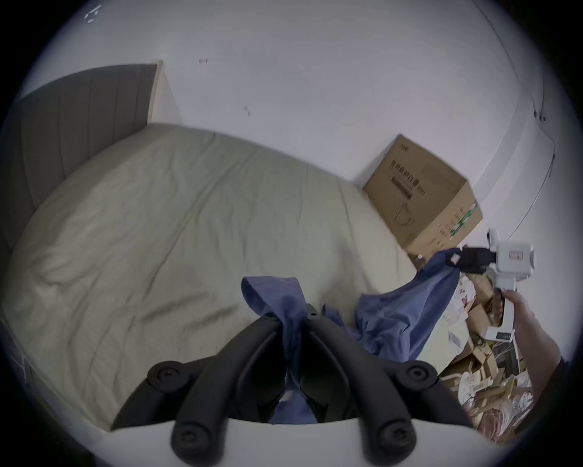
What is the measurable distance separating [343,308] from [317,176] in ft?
2.416

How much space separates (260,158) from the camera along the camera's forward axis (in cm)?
76.8

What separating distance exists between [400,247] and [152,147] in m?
1.258

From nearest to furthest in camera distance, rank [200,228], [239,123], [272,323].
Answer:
[272,323] < [200,228] < [239,123]

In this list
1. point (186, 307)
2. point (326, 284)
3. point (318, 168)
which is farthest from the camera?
point (318, 168)

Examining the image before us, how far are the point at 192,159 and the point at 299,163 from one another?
1.935ft

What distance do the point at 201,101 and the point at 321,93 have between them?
2.140 feet

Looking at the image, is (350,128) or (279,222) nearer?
(279,222)

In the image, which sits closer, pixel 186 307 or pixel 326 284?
pixel 186 307

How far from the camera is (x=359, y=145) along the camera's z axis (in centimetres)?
96.4

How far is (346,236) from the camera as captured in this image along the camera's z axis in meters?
0.603

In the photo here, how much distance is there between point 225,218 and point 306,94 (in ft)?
2.675

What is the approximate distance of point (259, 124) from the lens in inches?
32.77

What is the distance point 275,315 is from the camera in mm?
95

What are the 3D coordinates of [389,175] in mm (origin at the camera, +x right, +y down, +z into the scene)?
(636, -381, 974)

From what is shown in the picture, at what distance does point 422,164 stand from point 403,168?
0.454 ft

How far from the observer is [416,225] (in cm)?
73.7

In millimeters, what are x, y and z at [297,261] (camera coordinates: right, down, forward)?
(14, 66, 420)

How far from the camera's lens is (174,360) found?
17.3 centimetres

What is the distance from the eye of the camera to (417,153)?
2.529 ft

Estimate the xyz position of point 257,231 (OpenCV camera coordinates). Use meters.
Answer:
(-0.087, -0.008, 0.433)

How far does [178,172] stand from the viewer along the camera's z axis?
1.504ft

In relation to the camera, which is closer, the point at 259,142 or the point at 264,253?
the point at 264,253
